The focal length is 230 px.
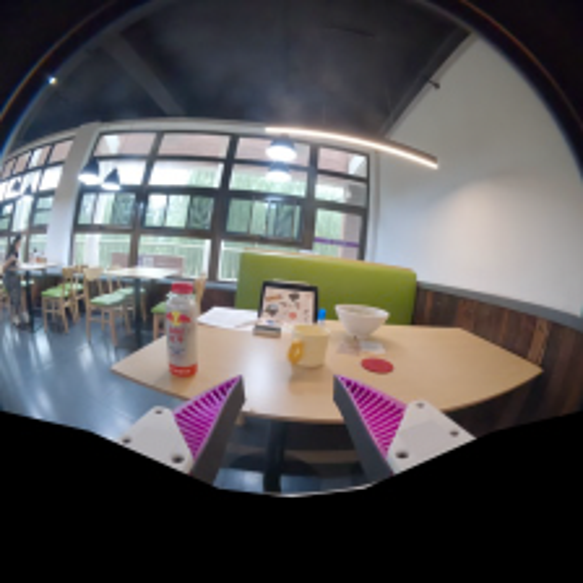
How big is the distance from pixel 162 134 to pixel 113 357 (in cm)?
335.5

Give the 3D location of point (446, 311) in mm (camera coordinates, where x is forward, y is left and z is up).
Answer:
(1177, -956, -130)

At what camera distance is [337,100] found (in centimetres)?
214.0

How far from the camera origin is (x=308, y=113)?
2.550m

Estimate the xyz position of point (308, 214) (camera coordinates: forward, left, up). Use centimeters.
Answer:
(327.1, -23.1, 112.9)

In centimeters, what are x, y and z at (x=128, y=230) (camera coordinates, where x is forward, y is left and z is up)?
(265.3, 245.9, 89.7)

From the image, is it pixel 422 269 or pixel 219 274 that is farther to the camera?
pixel 219 274

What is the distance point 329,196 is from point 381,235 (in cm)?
101.2

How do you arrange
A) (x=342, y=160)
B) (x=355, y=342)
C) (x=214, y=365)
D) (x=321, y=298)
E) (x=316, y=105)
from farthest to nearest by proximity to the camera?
(x=342, y=160), (x=316, y=105), (x=321, y=298), (x=355, y=342), (x=214, y=365)

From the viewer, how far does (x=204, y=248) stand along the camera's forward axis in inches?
122.74

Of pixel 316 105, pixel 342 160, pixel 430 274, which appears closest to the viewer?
pixel 430 274

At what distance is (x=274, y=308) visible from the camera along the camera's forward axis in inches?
37.83

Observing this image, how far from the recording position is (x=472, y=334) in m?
0.869

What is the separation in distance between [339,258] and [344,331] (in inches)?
32.81

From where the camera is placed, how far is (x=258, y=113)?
2.621m

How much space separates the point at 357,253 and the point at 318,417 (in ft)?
11.086

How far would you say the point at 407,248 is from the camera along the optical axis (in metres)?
2.246

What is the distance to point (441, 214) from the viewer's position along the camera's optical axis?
63.29 inches

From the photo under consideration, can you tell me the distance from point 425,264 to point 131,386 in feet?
9.289

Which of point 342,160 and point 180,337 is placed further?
point 342,160

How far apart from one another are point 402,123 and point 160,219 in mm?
3676

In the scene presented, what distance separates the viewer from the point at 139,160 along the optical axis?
2470mm

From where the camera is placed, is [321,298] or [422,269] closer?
[321,298]
